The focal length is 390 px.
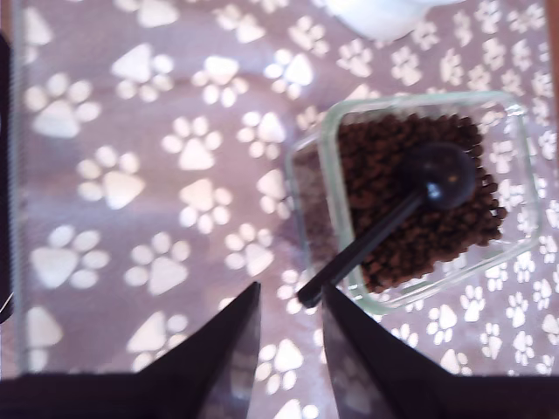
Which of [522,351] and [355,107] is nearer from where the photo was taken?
[355,107]

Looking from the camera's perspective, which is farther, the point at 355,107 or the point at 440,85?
the point at 440,85

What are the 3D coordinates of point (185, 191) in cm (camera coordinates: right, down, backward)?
(-5.7, -1.1, -22.5)

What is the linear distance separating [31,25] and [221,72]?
3.84 inches

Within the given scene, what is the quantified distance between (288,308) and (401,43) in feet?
0.764

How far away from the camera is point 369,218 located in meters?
0.238

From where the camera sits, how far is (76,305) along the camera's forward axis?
0.193 metres

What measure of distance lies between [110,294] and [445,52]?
333 millimetres

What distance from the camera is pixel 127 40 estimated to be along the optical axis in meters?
0.213

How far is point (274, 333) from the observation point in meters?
0.246

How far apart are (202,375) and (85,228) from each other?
15.2cm

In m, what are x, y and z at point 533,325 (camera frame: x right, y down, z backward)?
(0.242, 0.111, -0.388)

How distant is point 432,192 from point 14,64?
0.231 meters

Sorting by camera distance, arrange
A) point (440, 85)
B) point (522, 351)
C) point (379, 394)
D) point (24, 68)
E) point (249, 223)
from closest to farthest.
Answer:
point (379, 394) < point (24, 68) < point (249, 223) < point (440, 85) < point (522, 351)

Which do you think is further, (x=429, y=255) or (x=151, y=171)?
(x=429, y=255)

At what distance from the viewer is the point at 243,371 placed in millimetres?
101

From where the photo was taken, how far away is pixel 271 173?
0.254 metres

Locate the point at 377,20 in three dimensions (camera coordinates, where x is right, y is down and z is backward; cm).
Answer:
(6.8, -14.2, -29.4)

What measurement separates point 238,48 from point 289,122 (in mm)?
55

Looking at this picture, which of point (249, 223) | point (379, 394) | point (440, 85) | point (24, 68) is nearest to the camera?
point (379, 394)

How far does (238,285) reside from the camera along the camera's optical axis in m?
0.237

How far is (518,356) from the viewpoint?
1.218 feet

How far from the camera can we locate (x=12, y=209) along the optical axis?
184 millimetres
